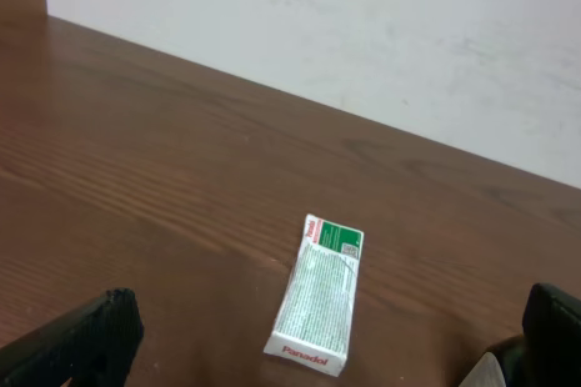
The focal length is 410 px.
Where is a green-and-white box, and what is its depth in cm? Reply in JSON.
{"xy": [310, 337], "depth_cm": 25.1}
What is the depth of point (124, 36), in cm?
63.9
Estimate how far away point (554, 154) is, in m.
0.585
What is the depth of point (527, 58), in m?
0.531
